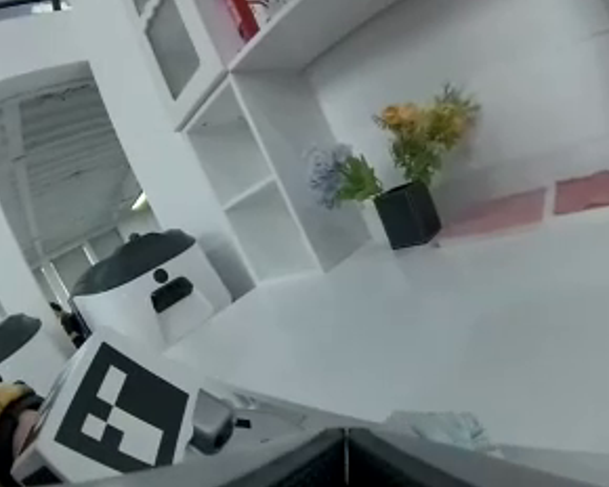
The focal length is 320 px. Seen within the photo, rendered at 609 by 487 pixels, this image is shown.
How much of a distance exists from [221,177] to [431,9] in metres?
0.667

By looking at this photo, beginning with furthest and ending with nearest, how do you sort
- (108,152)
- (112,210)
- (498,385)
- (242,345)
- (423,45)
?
(112,210)
(108,152)
(423,45)
(242,345)
(498,385)

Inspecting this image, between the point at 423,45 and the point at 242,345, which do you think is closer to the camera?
the point at 242,345

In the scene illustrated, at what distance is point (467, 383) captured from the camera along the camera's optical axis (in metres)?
0.222

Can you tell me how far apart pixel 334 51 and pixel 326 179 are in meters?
0.408

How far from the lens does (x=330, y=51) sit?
28.87 inches

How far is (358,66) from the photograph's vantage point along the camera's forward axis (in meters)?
0.705

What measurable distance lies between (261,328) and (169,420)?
0.455 m

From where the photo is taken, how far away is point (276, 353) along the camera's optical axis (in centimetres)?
45.3

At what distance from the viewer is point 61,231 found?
4.614 meters

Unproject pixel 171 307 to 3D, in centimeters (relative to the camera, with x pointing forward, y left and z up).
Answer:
(109.1, 47.5, -22.0)

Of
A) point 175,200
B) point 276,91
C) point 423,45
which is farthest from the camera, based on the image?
point 175,200

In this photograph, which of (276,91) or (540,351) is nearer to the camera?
(540,351)

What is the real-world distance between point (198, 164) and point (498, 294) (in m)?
0.797

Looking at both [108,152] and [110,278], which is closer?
[110,278]

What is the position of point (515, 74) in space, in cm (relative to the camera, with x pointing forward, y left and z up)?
(49.3, -39.2, 33.6)

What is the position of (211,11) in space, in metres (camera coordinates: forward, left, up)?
(0.643, 0.225, 0.527)

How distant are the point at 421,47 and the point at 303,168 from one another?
375 mm

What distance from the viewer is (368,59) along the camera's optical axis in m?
0.682

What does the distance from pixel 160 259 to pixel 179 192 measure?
0.497 metres

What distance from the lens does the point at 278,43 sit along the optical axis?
60.7cm

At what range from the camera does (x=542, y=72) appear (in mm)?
457

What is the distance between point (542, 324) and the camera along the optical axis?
232mm
